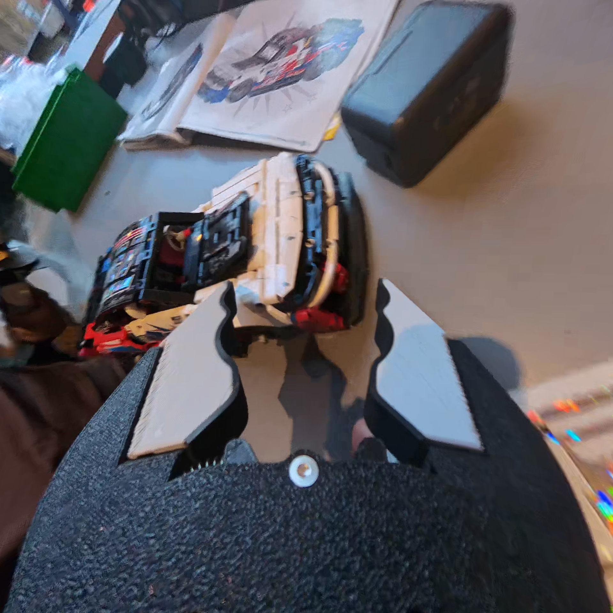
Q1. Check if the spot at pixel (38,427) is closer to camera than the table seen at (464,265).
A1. no

